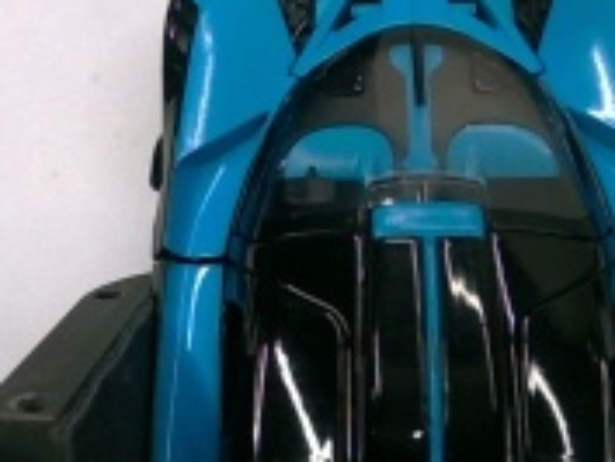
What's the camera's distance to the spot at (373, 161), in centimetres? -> 7.9 centimetres
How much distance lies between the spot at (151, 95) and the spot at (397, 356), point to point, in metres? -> 0.072 metres
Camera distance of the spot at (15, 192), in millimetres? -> 121 millimetres
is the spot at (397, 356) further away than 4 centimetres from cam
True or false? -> True
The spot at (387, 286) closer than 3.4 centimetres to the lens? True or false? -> False
